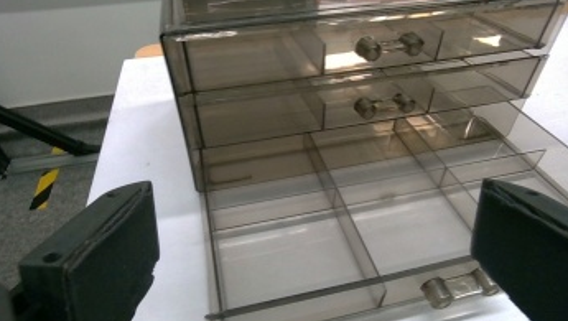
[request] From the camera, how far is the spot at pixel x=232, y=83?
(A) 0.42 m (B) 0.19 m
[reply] (B) 0.19 m
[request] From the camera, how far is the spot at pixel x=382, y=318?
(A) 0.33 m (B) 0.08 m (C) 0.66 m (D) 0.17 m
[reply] (D) 0.17 m
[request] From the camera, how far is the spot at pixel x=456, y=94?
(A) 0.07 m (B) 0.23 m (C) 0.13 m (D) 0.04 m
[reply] (B) 0.23 m
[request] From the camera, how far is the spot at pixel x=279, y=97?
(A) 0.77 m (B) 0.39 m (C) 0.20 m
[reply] (C) 0.20 m
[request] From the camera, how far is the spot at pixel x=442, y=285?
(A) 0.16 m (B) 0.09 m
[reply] (A) 0.16 m
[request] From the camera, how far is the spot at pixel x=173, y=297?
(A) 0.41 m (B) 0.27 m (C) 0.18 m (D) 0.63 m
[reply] (C) 0.18 m
